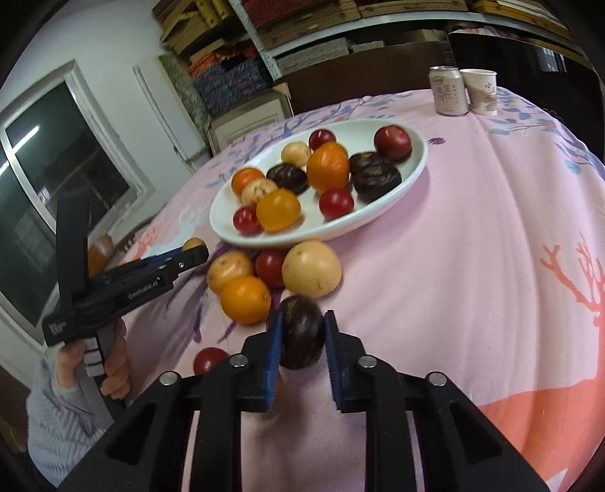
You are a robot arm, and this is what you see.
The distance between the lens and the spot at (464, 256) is 13.5 cm.
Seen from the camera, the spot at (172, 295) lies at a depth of 24.3 cm.
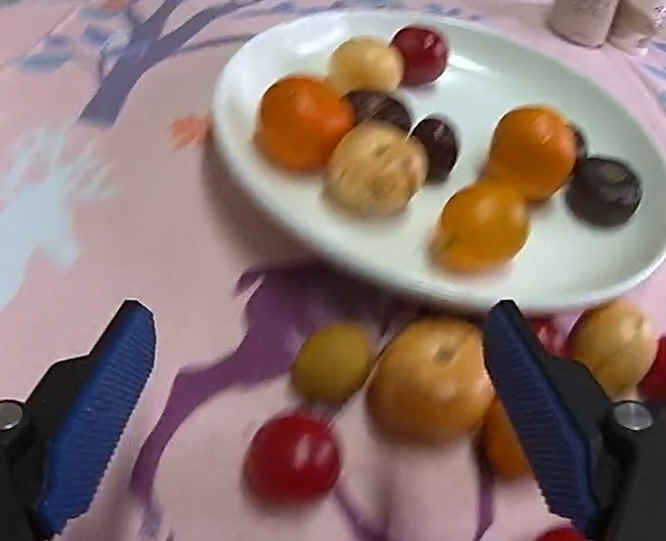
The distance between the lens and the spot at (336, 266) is 23.1 cm.
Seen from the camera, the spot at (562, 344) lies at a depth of 18.8 cm.
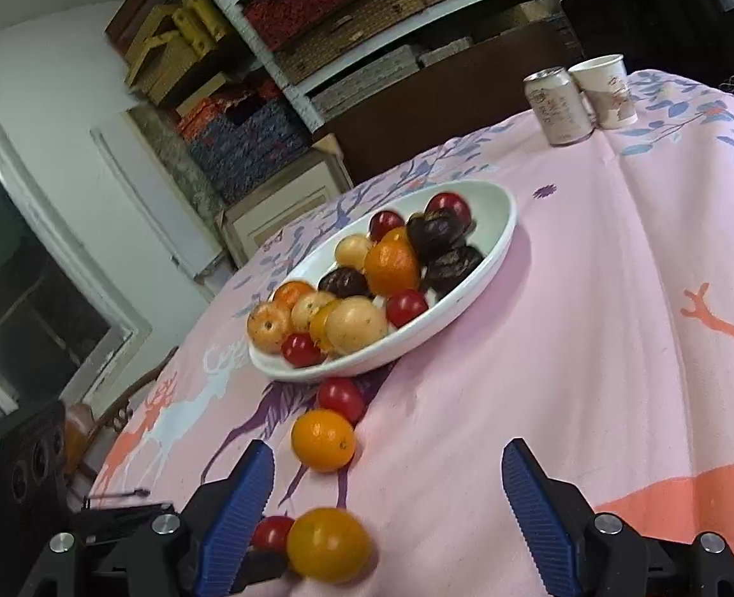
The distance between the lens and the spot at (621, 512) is 10.4 cm.
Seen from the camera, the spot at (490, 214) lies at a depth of 31.3 cm.
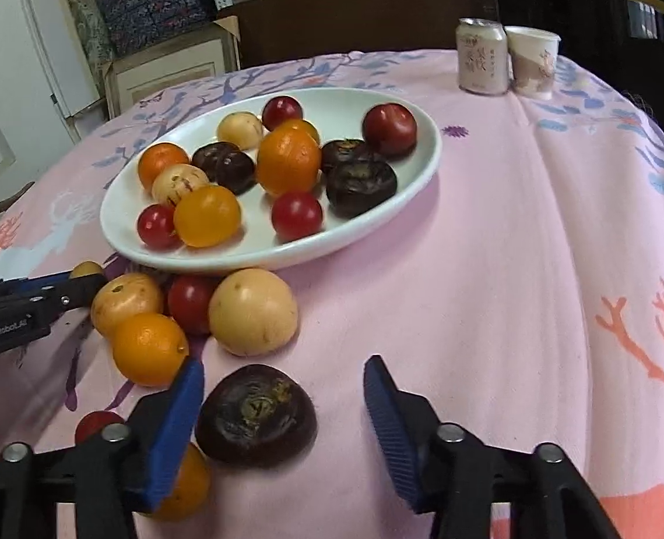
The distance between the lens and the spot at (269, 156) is 21.0 cm.
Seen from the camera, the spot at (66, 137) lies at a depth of 109.3 cm.
